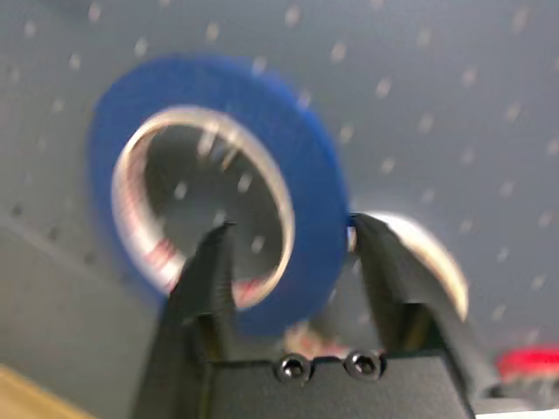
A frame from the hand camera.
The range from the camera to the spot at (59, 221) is 12.4 cm.
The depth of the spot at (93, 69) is 11.7 cm.
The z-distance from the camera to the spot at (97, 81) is 11.7 cm.
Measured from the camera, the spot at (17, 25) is 11.8 cm away.
